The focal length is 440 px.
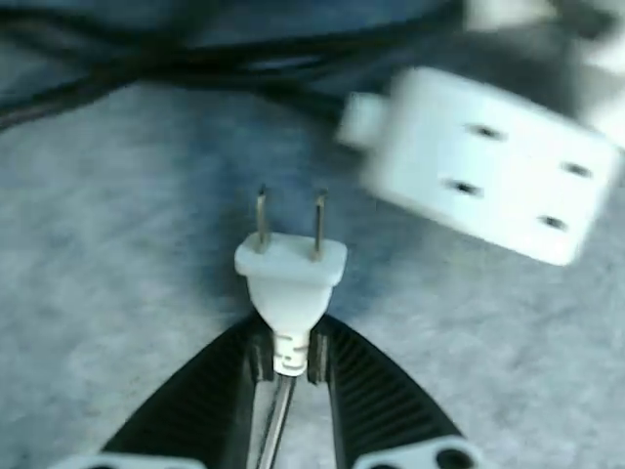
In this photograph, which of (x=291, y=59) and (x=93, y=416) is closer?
(x=291, y=59)

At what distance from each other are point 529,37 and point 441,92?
0.038 metres

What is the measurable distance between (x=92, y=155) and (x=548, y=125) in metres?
0.108

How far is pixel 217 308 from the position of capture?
12.9 cm

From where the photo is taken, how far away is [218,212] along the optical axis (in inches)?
4.74

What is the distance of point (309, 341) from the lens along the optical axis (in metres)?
0.119

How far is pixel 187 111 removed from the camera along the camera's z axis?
11.2cm

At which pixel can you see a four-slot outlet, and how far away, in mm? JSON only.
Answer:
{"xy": [483, 166], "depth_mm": 99}

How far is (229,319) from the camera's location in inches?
5.14

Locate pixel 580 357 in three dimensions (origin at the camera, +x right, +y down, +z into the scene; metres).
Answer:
(0.081, 0.039, 0.141)

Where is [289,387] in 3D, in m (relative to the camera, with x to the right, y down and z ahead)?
(-0.011, 0.046, 0.134)

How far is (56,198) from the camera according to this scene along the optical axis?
114 mm

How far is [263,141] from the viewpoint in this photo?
11.6 centimetres

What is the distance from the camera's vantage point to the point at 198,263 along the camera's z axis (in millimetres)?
124

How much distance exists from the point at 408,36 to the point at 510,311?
8.4 centimetres

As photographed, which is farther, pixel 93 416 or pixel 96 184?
pixel 93 416

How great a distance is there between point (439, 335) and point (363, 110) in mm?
72

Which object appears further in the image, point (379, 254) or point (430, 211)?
point (379, 254)
